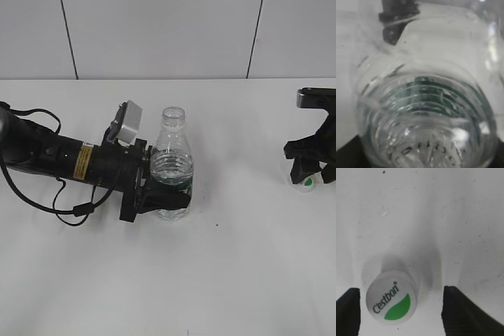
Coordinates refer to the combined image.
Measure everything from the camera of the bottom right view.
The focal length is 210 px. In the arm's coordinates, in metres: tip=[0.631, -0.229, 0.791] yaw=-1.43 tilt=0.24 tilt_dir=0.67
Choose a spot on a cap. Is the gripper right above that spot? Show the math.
Cap: at (391, 303)
Spot straight below the gripper: (402, 302)
Offset right in the picture ≈ -0.006 m
Offset up in the picture ≈ 0.000 m
Picture right, in the arm's axes = (cos(yaw), sin(yaw)) = (cos(-1.43), sin(-1.43)) = (0.140, -0.990)
Picture up, in the arm's axes = (-sin(yaw), cos(yaw)) = (0.990, 0.140)
Move = offset right × picture right + offset up × picture up = -0.006 × (0.140, -0.990) + 0.000 × (0.990, 0.140) = (-0.001, 0.006) m
Target = tip + move = (0.631, -0.229) + (-0.001, 0.006) = (0.630, -0.223) m
Distance to move = √((-0.001)² + 0.006²) = 0.006 m
Lined up (within 0.02 m)? 0.006 < 0.02, so yes
